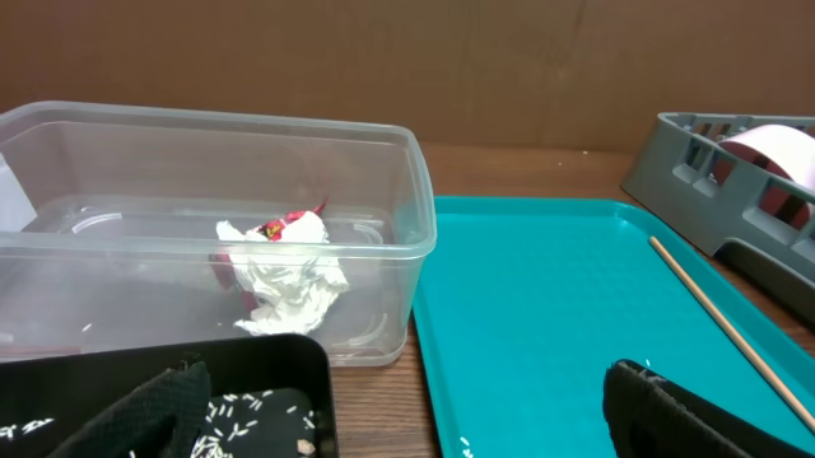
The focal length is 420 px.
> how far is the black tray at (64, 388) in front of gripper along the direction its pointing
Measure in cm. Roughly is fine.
About 9 centimetres.
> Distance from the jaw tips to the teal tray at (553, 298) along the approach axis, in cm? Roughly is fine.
Close to 23 centimetres.
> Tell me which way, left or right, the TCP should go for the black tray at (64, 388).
Left for the black tray at (64, 388).
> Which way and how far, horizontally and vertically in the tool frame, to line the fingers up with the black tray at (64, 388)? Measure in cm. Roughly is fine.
To center the black tray at (64, 388) on the tool axis, the gripper moves 19 centimetres left and 10 centimetres down.
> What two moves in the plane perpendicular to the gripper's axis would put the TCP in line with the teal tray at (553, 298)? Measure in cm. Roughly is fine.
The sideways and vertical offset from the gripper's axis to the teal tray at (553, 298) is 13 centimetres right and 14 centimetres down.
